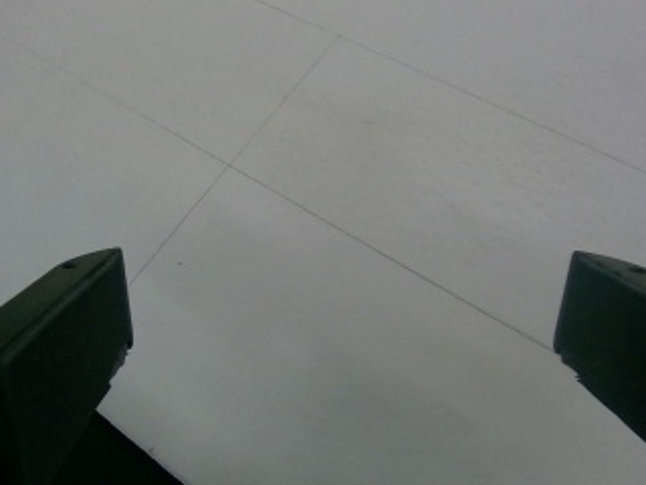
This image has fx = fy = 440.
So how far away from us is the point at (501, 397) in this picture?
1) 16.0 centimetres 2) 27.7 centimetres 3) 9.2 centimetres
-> 1)
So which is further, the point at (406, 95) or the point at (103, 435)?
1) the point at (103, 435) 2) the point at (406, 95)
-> 2)
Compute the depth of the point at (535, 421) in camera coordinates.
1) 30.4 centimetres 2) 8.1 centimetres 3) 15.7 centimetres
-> 3)
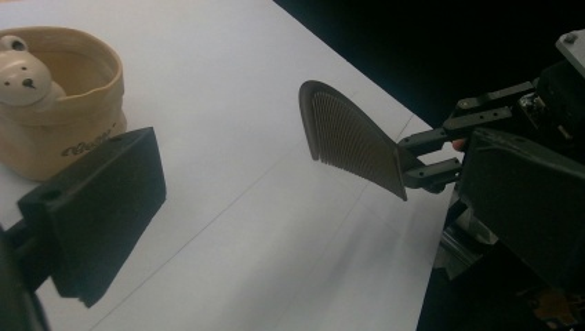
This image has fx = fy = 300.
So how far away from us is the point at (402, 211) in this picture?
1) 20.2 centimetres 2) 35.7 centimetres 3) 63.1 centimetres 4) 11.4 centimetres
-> 2)
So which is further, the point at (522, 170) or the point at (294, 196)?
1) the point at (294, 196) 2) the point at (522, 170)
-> 1)
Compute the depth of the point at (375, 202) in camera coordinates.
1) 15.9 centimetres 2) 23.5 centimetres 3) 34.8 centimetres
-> 3)
